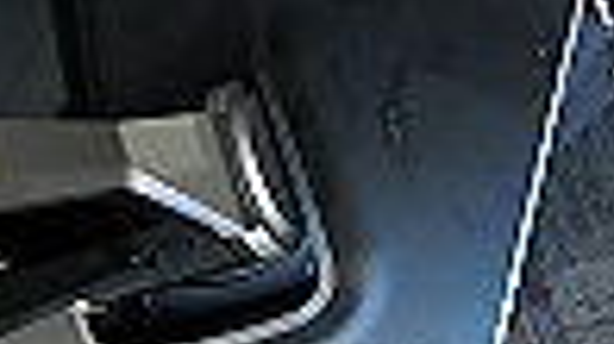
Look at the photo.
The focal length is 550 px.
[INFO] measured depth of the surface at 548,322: 65.5 centimetres.
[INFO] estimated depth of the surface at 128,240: 25.4 centimetres.
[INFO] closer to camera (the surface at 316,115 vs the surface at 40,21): The surface at 316,115.
